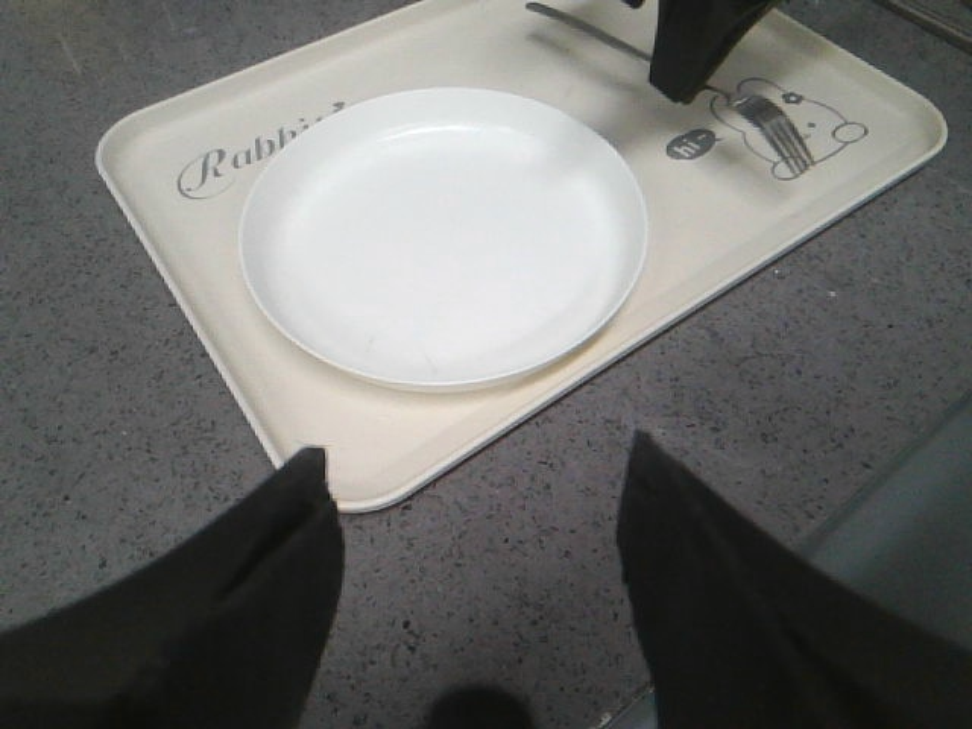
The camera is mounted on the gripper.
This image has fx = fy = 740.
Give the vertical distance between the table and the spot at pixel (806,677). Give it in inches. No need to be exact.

8

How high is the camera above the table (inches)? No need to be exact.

10

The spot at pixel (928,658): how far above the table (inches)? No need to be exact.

8

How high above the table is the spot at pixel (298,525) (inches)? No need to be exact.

7

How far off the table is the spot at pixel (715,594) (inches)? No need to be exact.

7

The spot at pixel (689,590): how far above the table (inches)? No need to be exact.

7

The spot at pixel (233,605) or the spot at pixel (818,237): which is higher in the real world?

spot at pixel (233,605)

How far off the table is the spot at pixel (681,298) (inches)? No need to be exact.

0

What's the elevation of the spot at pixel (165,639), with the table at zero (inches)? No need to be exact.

8

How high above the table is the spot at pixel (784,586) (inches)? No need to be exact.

7

